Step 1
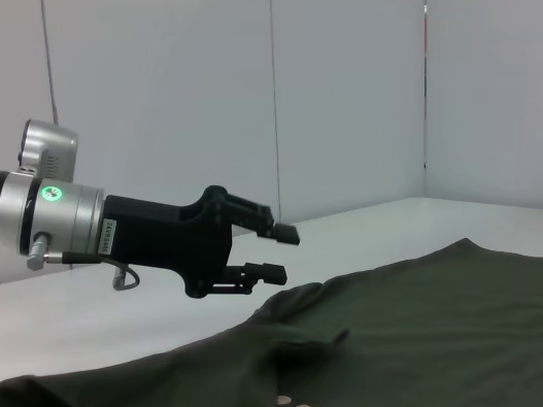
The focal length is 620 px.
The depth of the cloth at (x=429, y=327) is 58.5 centimeters.
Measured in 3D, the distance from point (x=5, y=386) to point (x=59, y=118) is 53.0 centimeters.
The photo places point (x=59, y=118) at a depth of 88.1 centimeters.
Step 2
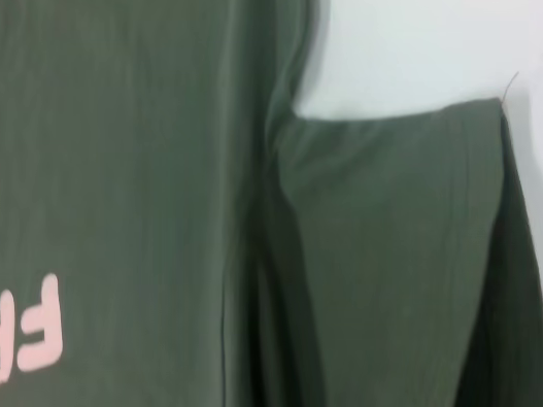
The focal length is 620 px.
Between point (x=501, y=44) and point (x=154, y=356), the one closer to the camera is point (x=501, y=44).
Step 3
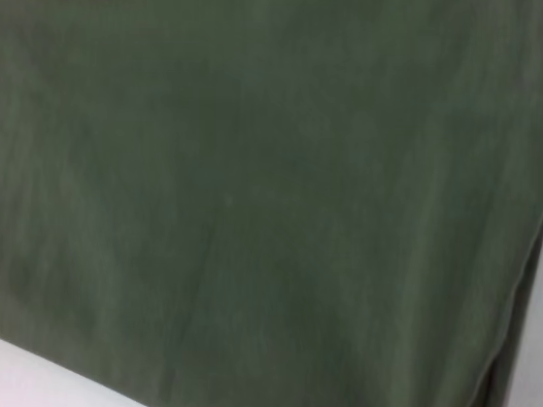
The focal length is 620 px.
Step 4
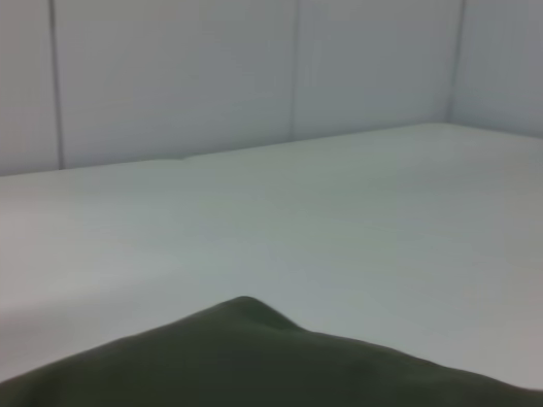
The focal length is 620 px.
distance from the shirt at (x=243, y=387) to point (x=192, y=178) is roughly 48.5 centimeters
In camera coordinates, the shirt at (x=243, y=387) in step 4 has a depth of 33.5 centimeters.
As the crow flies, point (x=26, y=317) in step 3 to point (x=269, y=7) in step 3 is 18.6 centimeters.
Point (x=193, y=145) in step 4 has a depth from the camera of 95.3 centimeters.
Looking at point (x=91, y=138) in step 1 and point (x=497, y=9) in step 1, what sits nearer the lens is point (x=91, y=138) in step 1.
